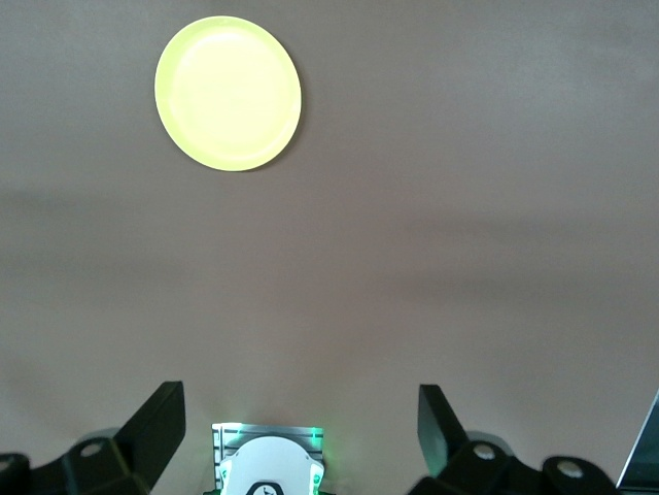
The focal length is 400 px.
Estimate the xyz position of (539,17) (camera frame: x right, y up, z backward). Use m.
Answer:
(0.260, 0.291, -0.495)

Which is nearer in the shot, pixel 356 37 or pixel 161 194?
pixel 356 37

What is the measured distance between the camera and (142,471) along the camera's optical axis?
116 mm

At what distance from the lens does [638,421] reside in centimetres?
70.0

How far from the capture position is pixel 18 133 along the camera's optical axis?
532 millimetres

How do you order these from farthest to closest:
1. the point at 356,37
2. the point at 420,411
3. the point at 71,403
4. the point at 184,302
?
the point at 71,403 > the point at 184,302 > the point at 356,37 > the point at 420,411

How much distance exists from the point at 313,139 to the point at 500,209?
286 millimetres

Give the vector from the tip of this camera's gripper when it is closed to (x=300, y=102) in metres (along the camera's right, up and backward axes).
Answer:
(-0.031, 0.249, -0.352)

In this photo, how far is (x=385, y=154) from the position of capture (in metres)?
0.547

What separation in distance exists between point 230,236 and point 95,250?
203mm

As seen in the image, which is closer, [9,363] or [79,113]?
[79,113]

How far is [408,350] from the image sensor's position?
64.8cm

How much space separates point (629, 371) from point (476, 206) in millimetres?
410

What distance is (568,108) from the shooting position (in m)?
0.530

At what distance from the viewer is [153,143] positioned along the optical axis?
0.540 m

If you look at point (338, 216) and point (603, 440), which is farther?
point (603, 440)

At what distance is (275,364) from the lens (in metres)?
0.654

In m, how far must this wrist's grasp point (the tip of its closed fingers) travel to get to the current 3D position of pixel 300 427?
0.592

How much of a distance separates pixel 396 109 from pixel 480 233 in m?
0.216

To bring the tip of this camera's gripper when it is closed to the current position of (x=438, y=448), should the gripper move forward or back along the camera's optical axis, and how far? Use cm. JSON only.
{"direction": "back", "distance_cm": 4.4}

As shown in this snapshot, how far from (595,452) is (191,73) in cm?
91.7

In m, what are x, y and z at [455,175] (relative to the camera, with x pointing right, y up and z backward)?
(0.173, 0.103, -0.558)

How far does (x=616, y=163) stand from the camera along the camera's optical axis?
1.819ft

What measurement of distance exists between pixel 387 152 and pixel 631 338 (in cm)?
51.0

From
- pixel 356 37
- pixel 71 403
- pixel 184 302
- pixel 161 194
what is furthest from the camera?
pixel 71 403

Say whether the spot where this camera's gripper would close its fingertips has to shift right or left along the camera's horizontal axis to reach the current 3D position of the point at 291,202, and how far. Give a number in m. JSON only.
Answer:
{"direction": "left", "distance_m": 0.046}

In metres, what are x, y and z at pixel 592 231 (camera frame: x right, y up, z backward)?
(0.387, 0.026, -0.587)
